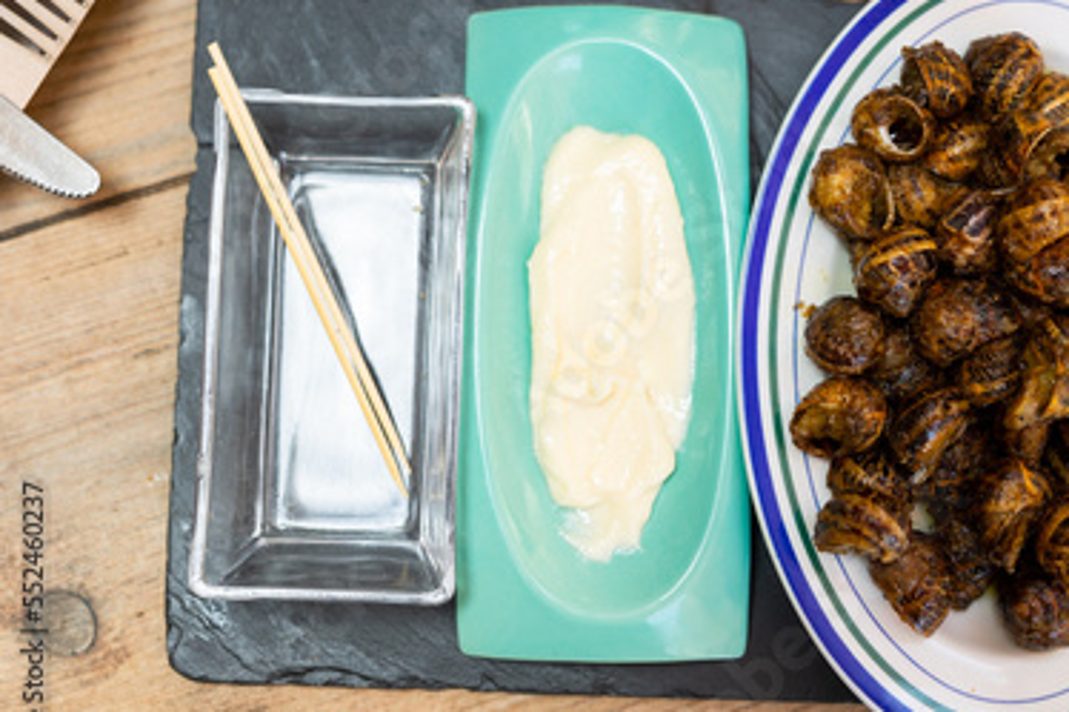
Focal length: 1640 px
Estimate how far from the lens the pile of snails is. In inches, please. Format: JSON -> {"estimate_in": 18.5}
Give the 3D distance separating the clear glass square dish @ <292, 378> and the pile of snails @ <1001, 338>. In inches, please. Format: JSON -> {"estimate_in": 8.6}
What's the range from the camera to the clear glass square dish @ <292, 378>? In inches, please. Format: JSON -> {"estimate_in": 20.1}
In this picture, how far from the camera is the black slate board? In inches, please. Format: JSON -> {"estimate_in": 20.4}
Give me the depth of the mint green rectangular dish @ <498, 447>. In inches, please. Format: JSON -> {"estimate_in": 19.8}
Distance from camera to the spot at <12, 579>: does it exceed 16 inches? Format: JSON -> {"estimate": true}
